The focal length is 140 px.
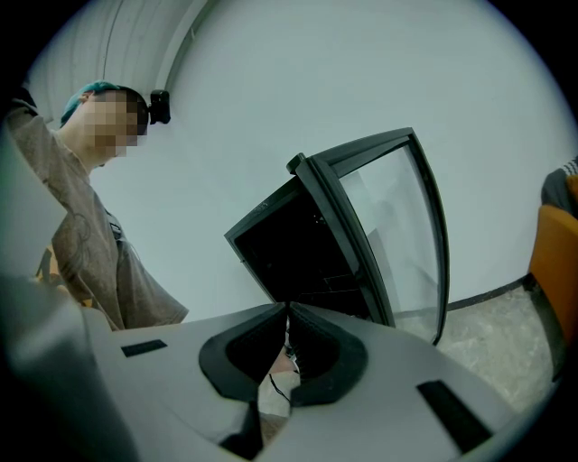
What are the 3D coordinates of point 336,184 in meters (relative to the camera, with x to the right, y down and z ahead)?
(0.060, -0.063, 0.165)

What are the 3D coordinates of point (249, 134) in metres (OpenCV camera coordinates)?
(-0.219, -0.537, 0.636)

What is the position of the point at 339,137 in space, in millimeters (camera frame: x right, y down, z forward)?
(205, -399, 484)

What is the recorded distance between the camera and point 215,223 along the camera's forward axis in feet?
3.139

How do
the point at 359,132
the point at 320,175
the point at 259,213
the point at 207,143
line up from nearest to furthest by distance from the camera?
the point at 320,175, the point at 259,213, the point at 359,132, the point at 207,143

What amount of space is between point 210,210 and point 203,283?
0.540 m

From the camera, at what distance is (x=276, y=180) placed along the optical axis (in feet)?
2.268

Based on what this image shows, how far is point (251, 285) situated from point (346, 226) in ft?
3.222

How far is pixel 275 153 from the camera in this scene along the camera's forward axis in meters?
0.630

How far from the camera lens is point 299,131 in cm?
53.8

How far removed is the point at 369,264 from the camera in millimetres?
184

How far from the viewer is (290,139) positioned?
0.570m

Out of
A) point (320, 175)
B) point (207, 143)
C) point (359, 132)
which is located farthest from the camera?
point (207, 143)

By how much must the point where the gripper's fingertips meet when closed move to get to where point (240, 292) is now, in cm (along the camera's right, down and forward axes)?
(-35.7, 38.9, 82.5)

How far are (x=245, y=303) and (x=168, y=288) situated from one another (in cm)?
54.1

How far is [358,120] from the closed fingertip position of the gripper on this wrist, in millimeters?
652

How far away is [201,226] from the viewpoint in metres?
0.895

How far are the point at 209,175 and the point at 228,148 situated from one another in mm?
286

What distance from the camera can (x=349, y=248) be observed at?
191mm

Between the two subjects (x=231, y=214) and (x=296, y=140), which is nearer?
(x=296, y=140)

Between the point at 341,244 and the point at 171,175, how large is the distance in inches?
49.90

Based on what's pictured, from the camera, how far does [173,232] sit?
77.0 cm

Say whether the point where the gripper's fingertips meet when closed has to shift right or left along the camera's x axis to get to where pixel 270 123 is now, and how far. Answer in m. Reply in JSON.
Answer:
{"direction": "left", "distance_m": 0.089}

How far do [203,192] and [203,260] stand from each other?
0.529m

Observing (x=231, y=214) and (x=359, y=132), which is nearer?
(x=359, y=132)

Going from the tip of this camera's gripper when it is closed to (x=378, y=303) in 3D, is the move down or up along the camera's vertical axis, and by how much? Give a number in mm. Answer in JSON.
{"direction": "down", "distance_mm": 70}
